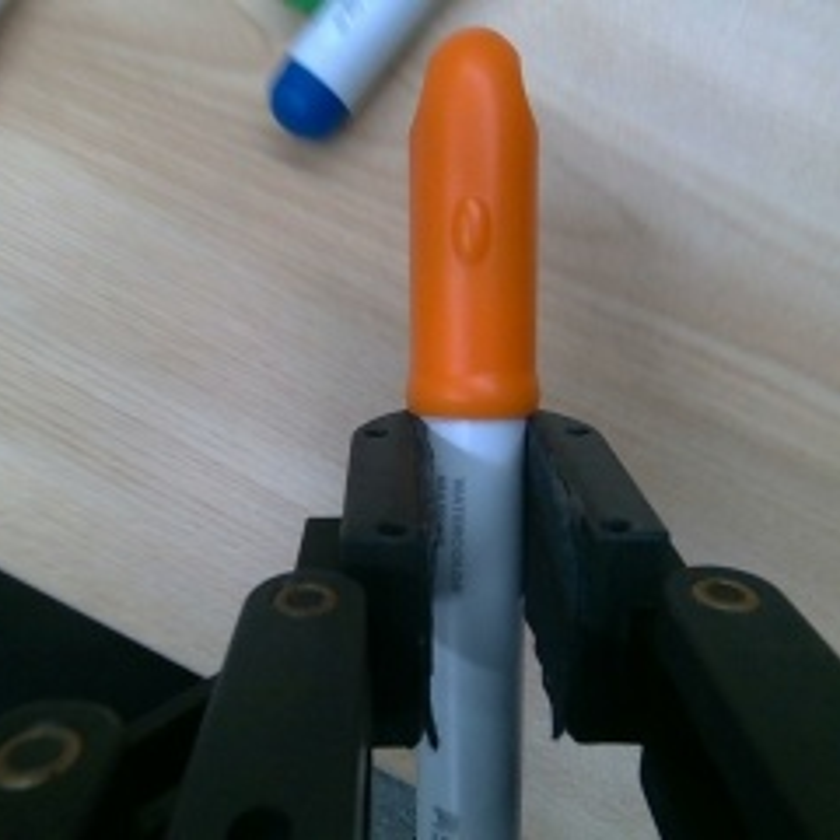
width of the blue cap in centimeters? Approximately 1.3 centimetres.
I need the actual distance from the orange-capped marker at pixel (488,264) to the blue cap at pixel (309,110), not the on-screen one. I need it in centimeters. That's roughly 6.4 centimetres.
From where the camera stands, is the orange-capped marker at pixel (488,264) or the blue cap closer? The orange-capped marker, by the look of it.
